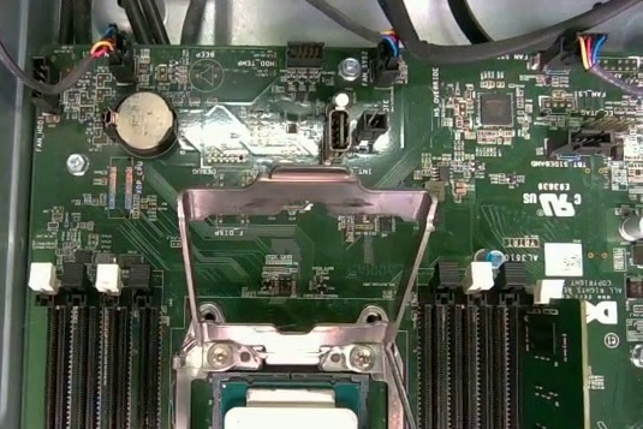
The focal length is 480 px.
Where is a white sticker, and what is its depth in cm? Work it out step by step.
Position in the image: (564, 257)
Opposite edges: (545, 260), (582, 260)
Span in pixels = 582 - 545 = 37 px
True span: about 1.3 cm
Distance from the camera = focal length * true span / span in pixels = 480 * 1.3 / 37 = 16.9 cm
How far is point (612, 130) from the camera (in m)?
0.164
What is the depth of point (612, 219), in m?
0.164
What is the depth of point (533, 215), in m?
0.164
